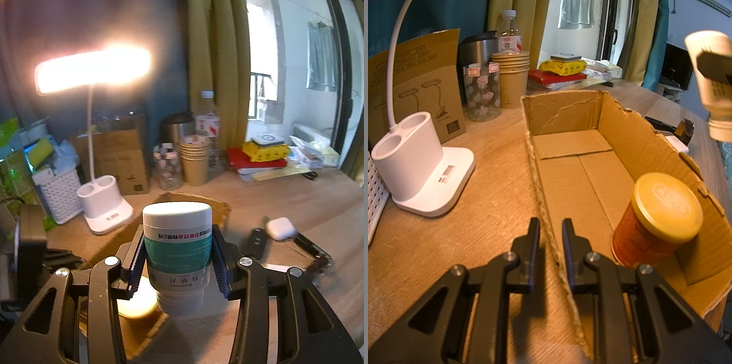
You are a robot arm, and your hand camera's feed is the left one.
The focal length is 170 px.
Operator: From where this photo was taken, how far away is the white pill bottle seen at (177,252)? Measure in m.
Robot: 0.084 m
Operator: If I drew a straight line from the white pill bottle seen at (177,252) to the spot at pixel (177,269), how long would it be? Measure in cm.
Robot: 1.1 cm
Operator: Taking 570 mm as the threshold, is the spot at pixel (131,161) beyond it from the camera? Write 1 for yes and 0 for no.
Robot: 0
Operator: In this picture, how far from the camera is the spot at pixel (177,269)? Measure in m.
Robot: 0.084 m
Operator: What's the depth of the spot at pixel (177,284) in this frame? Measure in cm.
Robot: 8.6 cm
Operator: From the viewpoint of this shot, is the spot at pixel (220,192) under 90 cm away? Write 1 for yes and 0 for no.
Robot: 1
